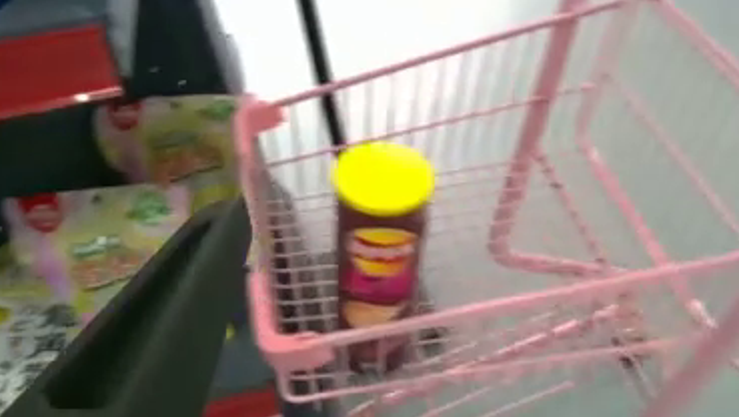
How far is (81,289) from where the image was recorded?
0.685 metres

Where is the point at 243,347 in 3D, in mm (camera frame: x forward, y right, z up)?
(741, -135, -153)

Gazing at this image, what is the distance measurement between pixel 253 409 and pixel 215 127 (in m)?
0.309

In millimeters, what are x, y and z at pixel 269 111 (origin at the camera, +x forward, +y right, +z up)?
(704, -100, 98)

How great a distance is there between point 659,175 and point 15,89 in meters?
1.523

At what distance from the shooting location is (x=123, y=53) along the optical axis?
1.424ft

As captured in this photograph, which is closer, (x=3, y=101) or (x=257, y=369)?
(x=3, y=101)

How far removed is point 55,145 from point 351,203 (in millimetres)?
482

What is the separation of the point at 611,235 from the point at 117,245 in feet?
3.696

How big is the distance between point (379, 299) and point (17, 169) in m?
0.511

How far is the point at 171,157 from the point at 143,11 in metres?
0.154

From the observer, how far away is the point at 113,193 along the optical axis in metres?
0.656

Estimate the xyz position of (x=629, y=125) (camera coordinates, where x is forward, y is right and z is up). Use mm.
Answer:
(1740, 701, 224)

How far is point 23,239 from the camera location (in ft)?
2.199

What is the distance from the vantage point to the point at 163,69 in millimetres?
755

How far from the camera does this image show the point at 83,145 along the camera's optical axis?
2.612ft

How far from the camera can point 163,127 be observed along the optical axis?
2.503 ft

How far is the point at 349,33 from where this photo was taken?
84.40 inches

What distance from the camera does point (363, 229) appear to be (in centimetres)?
46.5
